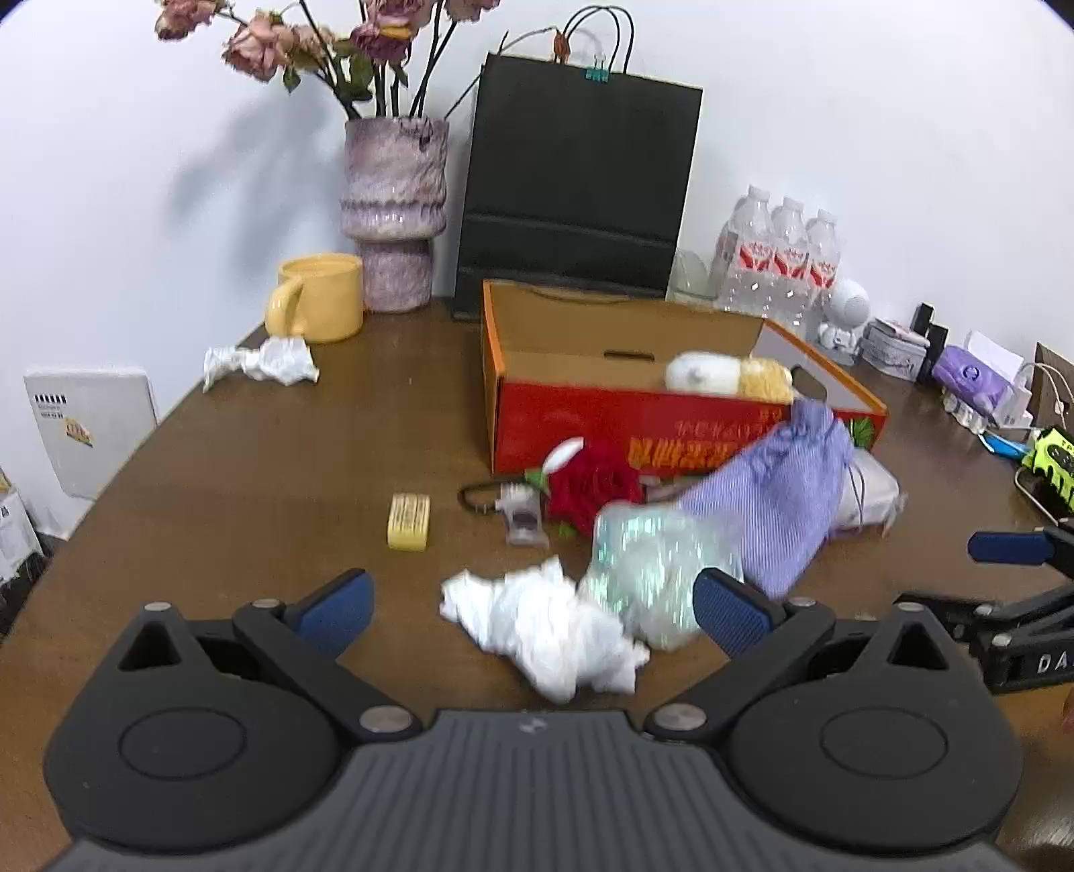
Which side edge of the image is the lilac striped drawstring pouch not nearer to than the yellow rectangular block seen at (410, 522), right or left? Left.
Pulling the lilac striped drawstring pouch to centre it in the picture: is the leading edge its left or right side? Left.
